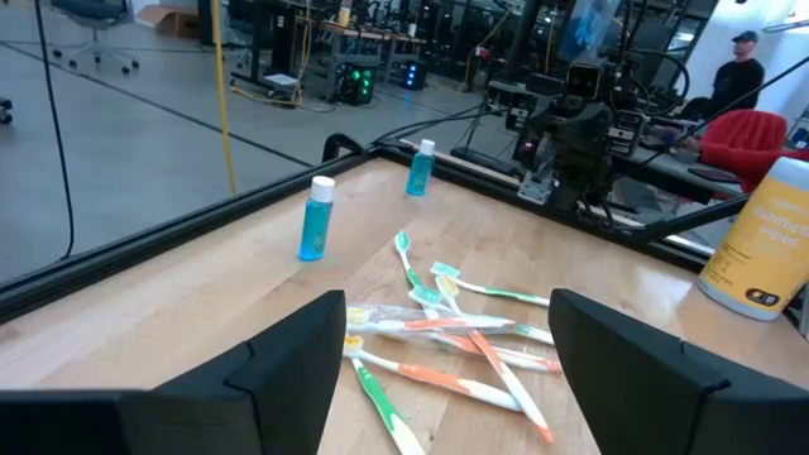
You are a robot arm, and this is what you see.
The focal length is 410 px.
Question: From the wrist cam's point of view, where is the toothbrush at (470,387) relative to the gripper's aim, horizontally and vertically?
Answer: right: 4.0 cm, down: 17.4 cm

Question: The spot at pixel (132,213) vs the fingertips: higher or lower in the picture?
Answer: higher

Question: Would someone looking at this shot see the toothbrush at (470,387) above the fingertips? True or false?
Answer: false

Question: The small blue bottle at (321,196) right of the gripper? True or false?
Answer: false

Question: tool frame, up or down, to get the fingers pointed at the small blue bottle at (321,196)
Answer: down

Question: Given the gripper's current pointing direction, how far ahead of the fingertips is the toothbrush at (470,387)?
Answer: approx. 17.0 cm

